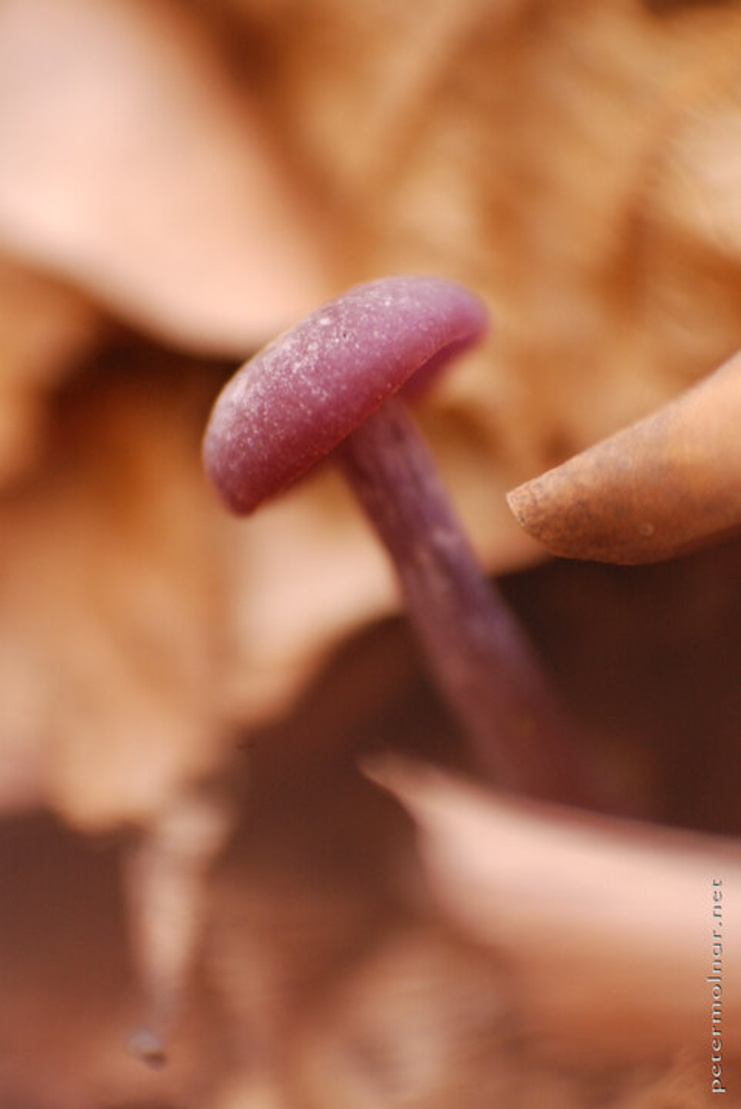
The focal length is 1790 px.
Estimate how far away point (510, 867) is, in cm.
10.4
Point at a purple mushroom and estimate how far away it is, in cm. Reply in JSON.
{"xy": [398, 499], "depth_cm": 11.7}
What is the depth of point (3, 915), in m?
0.132
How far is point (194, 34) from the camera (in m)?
0.130
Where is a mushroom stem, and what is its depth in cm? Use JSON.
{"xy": [461, 616], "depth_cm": 12.1}
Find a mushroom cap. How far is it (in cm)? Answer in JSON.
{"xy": [330, 379], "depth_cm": 10.5}
